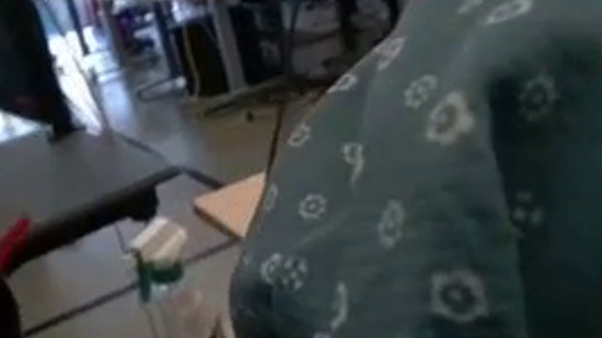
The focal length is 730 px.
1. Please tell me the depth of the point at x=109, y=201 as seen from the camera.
1.197 metres
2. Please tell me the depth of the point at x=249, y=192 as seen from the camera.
1.447 metres
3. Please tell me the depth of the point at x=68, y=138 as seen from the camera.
1.568 metres
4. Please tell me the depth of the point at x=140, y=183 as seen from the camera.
1.231 metres
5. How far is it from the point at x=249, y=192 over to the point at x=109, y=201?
0.329 metres
